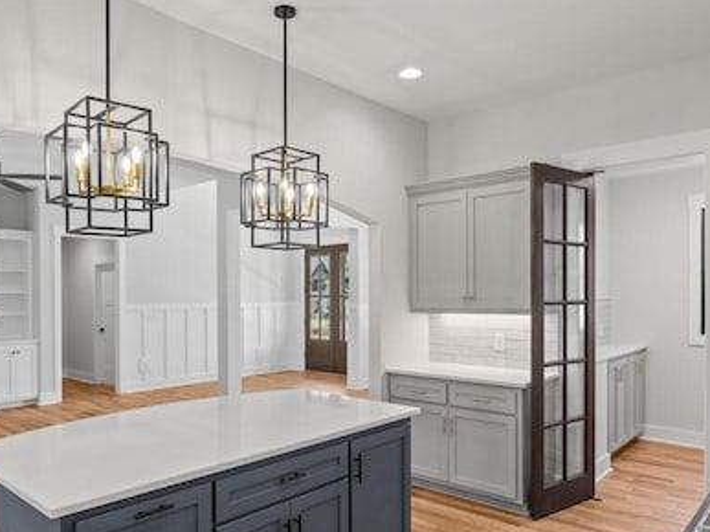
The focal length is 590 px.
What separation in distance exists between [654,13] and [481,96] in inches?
54.7

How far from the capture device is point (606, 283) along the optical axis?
5.75 metres

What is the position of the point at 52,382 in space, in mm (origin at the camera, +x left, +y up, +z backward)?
(4051, -1560, -7616)

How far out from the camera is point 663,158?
13.0 feet

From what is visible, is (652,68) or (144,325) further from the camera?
(144,325)

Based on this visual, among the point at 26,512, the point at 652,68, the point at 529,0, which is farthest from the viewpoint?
the point at 652,68

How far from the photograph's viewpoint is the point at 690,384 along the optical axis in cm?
543

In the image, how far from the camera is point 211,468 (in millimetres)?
1926

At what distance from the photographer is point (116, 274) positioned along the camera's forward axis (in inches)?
326

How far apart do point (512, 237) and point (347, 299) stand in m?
5.68

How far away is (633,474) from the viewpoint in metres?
4.66

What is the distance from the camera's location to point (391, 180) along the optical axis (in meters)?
4.67

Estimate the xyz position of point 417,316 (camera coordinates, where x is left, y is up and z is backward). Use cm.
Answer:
(-50, -42, -481)

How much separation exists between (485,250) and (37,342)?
20.4 feet

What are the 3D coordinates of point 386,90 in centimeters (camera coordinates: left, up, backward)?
(-22, 126, -436)

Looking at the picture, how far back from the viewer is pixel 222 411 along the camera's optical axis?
2767 mm

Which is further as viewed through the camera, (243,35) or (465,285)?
(465,285)

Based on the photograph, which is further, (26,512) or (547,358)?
(547,358)

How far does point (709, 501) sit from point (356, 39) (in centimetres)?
289

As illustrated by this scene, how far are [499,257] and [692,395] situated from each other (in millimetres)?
2676

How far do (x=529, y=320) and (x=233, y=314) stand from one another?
2.29 m

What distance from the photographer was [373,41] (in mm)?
3543

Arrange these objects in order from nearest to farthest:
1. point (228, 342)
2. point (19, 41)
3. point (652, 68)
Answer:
point (19, 41) < point (652, 68) < point (228, 342)
